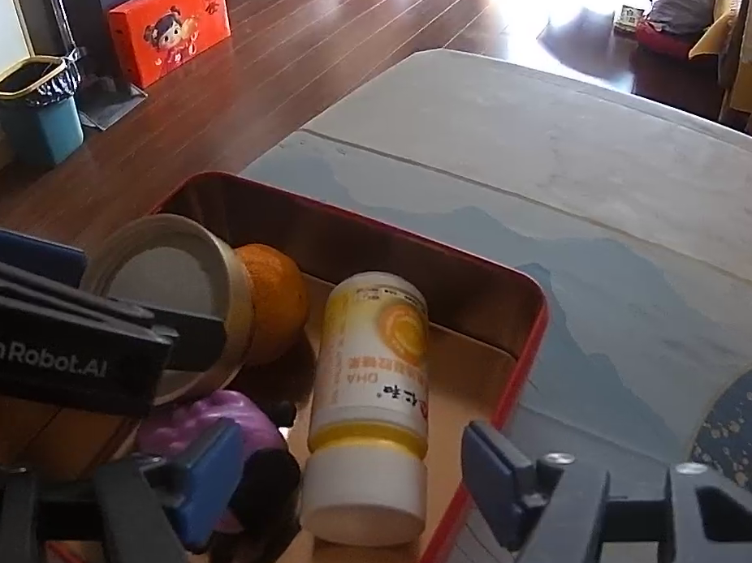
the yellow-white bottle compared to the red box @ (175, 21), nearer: The yellow-white bottle.
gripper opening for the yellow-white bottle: 0.04 m.
